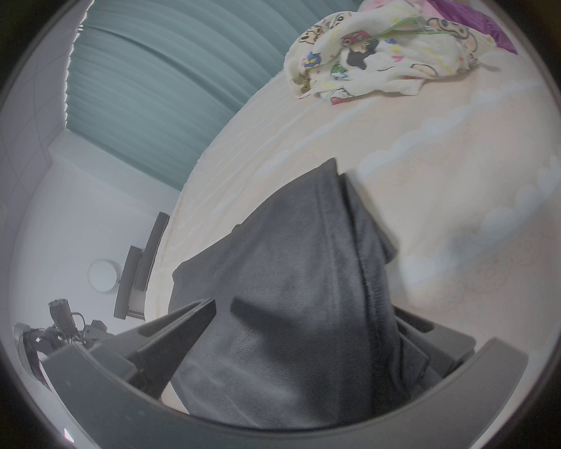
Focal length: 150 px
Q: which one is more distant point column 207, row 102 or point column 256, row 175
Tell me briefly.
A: That would be point column 207, row 102.
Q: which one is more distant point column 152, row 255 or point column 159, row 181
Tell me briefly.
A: That would be point column 159, row 181.
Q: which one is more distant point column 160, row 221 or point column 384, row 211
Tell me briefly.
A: That would be point column 160, row 221.
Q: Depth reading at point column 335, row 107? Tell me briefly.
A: Point column 335, row 107 sits about 14.4 centimetres away.
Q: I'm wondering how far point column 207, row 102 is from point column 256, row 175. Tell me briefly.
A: My estimate is 159.4 centimetres.
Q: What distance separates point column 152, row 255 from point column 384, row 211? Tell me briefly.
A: Roughly 252.3 centimetres.
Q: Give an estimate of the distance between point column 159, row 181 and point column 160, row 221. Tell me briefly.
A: Estimated: 67.6 centimetres.
